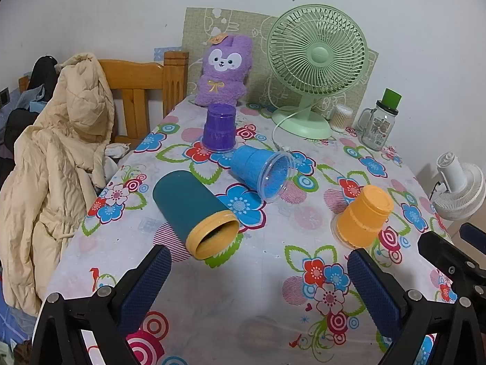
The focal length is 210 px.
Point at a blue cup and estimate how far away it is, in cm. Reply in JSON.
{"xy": [260, 170], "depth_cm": 28.8}
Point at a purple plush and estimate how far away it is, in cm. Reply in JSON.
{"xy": [224, 72], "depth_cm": 48.8}
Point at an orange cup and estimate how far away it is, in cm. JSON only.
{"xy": [364, 217], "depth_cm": 25.3}
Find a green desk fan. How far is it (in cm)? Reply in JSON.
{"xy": [316, 63], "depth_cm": 36.5}
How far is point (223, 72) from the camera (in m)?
0.488
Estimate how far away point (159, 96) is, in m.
0.609
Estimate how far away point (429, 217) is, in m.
0.378
